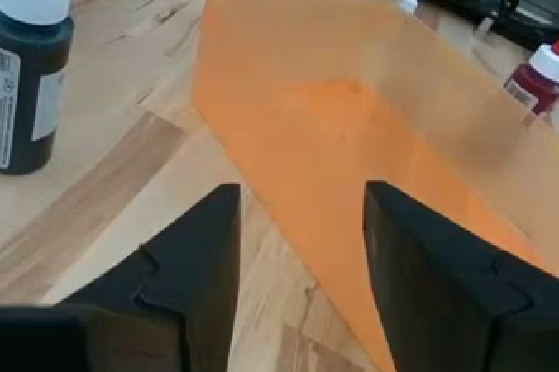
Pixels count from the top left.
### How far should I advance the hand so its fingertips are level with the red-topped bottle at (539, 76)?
around 0.267 meters

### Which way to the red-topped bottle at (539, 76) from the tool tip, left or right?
right

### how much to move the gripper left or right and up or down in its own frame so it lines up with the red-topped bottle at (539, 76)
right 0.187 meters and down 0.047 meters

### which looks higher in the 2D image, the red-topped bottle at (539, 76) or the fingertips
the red-topped bottle at (539, 76)

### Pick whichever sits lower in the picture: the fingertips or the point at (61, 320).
the point at (61, 320)

